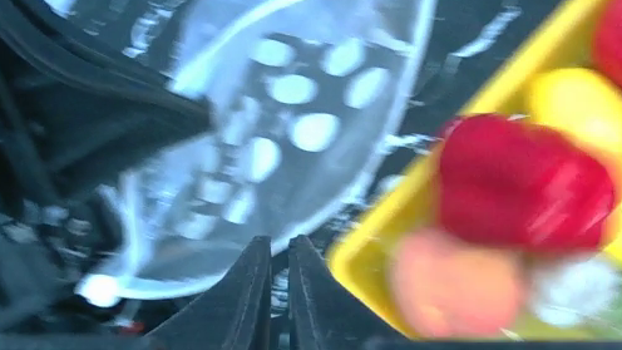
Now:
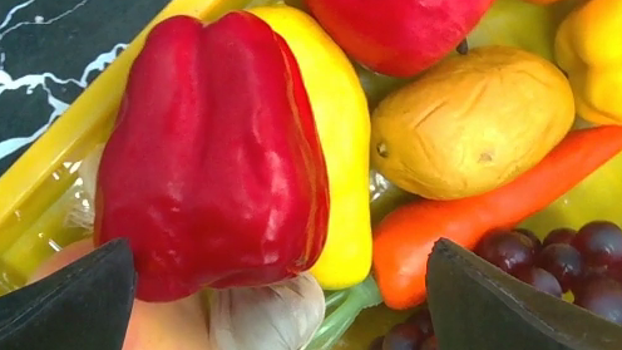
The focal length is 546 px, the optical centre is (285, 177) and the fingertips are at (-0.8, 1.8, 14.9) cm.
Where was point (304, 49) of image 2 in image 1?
[583, 102]
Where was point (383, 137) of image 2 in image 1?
out of view
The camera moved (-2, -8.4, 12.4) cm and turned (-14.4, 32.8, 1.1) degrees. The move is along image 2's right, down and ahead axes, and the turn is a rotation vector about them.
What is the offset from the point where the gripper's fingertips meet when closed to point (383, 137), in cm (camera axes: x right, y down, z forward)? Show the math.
In image 1: out of view, so can't triangulate
Depth by eye ≈ 22.6 cm
Right of the camera = (x − centre x) × depth ÷ focal length = (383 − 285) × 22.6 ÷ 546 = 4.1 cm
Down from the camera = (y − centre y) × depth ÷ focal length = (137 − 177) × 22.6 ÷ 546 = -1.7 cm
From the fingertips = (right, down, depth) − fingertips = (4.1, -1.7, 22.6) − (-0.8, 1.8, 14.9) = (4.9, -3.5, 7.7) cm
Between the fingers? no
